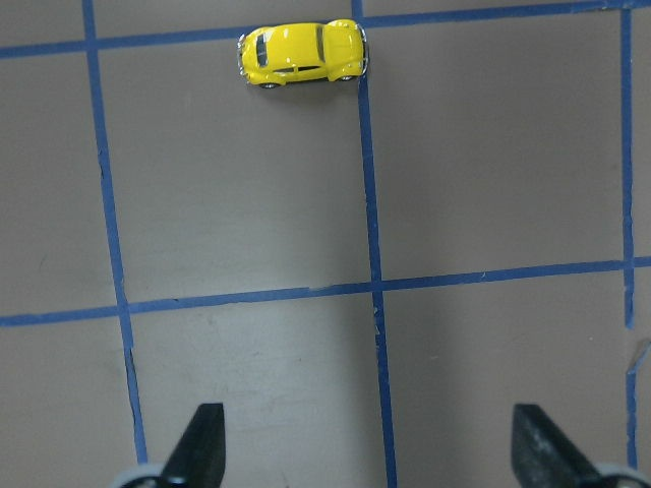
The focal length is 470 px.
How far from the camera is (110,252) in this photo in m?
0.443

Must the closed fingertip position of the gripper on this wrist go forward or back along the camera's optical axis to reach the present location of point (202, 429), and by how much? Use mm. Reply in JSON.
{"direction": "back", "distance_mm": 32}

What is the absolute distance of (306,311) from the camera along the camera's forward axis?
0.452 meters

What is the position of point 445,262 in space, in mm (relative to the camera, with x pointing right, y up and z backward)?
(111, -16, -449)

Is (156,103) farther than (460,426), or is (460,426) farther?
(460,426)

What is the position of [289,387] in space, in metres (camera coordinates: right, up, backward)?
(-0.038, -0.138, -0.460)

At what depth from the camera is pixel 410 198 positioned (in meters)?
0.442

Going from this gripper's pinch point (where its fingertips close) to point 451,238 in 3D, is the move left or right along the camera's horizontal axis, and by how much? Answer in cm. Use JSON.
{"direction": "right", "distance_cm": 10.4}

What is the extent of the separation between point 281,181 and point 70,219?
0.654ft

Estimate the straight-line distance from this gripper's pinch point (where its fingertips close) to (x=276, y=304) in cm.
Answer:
29.7

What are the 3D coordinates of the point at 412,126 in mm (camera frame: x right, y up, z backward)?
(78, 110, -436)

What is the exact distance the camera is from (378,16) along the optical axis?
1.400ft

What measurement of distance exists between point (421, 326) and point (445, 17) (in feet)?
0.940

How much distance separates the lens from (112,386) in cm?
45.6

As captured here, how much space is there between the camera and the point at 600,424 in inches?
18.40

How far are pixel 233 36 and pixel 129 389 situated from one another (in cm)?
34.8

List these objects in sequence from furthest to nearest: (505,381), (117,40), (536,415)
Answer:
1. (505,381)
2. (117,40)
3. (536,415)

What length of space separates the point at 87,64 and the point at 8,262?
199mm

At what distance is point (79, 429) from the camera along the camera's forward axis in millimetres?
460

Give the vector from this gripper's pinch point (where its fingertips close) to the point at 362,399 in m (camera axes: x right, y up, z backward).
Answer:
(0.021, -0.093, -0.302)

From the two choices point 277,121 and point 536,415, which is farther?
point 277,121

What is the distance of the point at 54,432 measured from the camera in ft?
1.510

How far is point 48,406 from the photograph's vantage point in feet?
1.501

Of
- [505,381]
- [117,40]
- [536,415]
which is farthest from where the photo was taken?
[505,381]

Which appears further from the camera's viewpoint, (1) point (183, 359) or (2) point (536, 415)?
(1) point (183, 359)

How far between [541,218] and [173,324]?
1.195 feet

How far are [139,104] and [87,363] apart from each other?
0.251m
